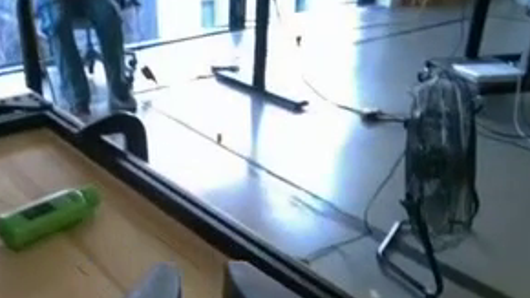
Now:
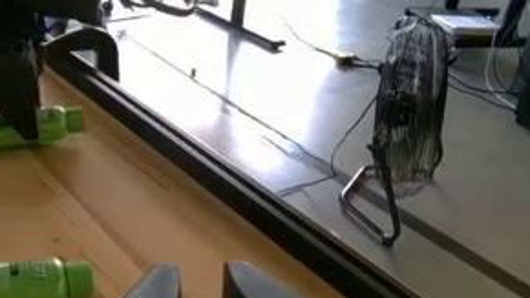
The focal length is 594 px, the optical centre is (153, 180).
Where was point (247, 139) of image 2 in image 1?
[277, 201]
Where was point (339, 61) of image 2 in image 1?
[363, 116]
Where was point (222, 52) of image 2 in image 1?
[246, 115]
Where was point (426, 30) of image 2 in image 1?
[449, 82]
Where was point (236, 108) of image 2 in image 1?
[264, 171]
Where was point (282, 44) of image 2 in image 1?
[305, 104]
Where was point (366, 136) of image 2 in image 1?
[398, 190]
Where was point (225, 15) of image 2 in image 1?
[247, 80]
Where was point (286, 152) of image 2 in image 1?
[317, 212]
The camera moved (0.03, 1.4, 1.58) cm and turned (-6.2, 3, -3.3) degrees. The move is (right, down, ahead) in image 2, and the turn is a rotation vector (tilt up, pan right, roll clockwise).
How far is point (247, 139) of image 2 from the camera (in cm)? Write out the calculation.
Match in image 1: (277, 201)
Lens distortion: small
Corrected for the turn = (277, 201) rotated by (6.2, -3, 3.3) degrees = (245, 143)
Disparity in y = 143 - 139 = 4 px, too small to triangulate
Depth by eye ≈ 230.8 cm
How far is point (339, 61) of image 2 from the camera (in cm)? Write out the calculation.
Match in image 1: (363, 116)
Lens distortion: small
Corrected for the turn = (363, 116) rotated by (6.2, -3, 3.3) degrees = (337, 63)
Disparity in x = 337 - 339 = -2 px, too small to triangulate
Depth by eye ≈ 305.4 cm
